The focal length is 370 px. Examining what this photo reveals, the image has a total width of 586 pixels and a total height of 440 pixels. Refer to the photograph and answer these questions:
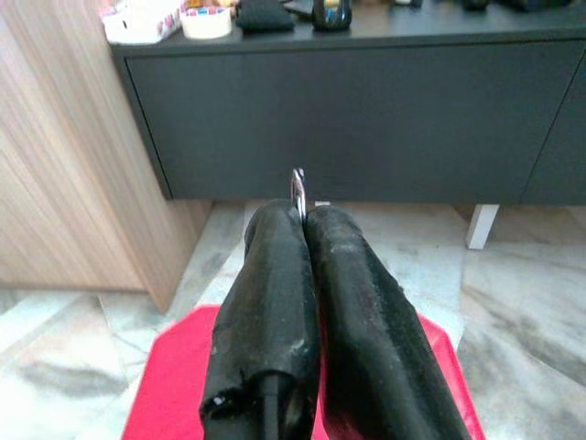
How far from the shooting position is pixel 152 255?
79.2cm

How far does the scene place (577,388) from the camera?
2.212ft

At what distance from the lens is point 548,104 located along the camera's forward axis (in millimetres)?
612

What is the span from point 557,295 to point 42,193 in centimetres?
107.4

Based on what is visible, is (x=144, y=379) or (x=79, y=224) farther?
(x=79, y=224)

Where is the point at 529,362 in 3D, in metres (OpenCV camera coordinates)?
(0.471, 0.288, 0.714)

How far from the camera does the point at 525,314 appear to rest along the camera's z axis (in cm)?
79.0

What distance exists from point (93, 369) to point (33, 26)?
0.64 meters

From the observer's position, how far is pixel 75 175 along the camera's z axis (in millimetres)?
608

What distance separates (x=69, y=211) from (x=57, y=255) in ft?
0.52

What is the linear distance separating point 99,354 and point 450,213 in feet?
3.13

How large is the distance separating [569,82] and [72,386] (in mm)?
1065

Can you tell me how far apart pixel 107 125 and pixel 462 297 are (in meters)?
0.81

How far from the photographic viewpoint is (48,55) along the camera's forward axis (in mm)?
518

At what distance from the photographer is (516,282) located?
0.85 meters

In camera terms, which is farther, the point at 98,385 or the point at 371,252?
the point at 98,385

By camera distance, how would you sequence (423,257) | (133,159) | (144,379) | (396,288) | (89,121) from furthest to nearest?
1. (423,257)
2. (133,159)
3. (89,121)
4. (144,379)
5. (396,288)

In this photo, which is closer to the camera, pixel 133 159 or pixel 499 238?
pixel 133 159

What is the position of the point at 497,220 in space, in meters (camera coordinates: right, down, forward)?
(0.570, 0.013, 1.001)

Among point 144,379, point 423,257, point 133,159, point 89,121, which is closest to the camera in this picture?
point 144,379

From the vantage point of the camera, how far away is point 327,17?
23.87 inches

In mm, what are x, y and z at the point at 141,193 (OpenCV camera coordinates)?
(-301, -44, 745)

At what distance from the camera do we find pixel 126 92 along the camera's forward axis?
2.221 feet
